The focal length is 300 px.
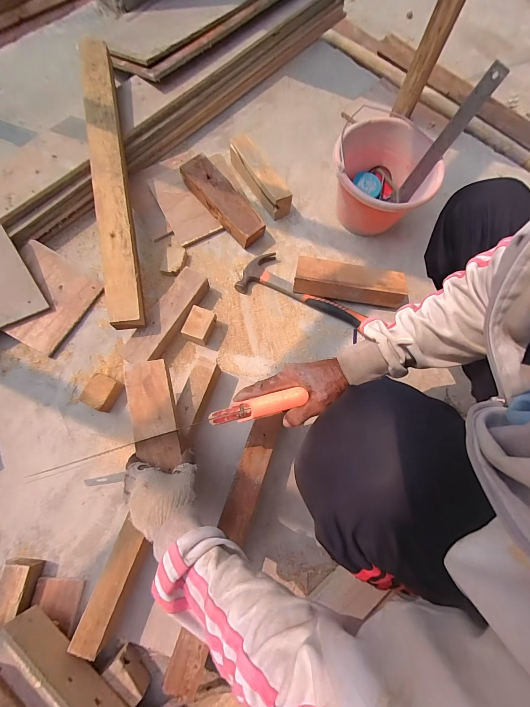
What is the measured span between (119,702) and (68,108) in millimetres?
1265

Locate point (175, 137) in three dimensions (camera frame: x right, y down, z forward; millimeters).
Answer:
(-248, -601, 834)

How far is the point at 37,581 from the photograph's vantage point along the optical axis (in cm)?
53.8

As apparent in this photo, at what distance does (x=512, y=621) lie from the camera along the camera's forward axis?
0.364 feet

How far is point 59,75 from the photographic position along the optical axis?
0.840m

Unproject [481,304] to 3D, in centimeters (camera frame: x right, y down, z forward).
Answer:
(24.8, -5.7, 34.4)

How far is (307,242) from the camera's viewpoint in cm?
77.9

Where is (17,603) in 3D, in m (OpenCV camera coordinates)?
(-0.413, 0.418, 0.501)

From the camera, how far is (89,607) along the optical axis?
1.544 ft

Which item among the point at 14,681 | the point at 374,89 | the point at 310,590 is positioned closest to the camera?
the point at 14,681

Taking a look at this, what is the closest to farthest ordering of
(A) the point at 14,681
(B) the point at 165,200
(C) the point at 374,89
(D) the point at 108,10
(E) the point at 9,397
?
(A) the point at 14,681, (E) the point at 9,397, (B) the point at 165,200, (C) the point at 374,89, (D) the point at 108,10

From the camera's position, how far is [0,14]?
4.967 ft

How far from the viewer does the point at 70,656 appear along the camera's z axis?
46.0 centimetres

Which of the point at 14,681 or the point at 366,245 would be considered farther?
the point at 366,245

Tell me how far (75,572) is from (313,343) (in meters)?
0.649

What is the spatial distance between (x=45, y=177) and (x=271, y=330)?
645 mm

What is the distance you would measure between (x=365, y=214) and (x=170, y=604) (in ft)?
2.701

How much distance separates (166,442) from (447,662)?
17.29 inches

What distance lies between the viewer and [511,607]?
0.372 feet

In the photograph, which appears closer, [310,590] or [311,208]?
[310,590]

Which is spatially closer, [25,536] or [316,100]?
[25,536]

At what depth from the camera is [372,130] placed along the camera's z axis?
712mm

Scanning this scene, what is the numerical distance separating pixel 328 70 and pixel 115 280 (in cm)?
104.9
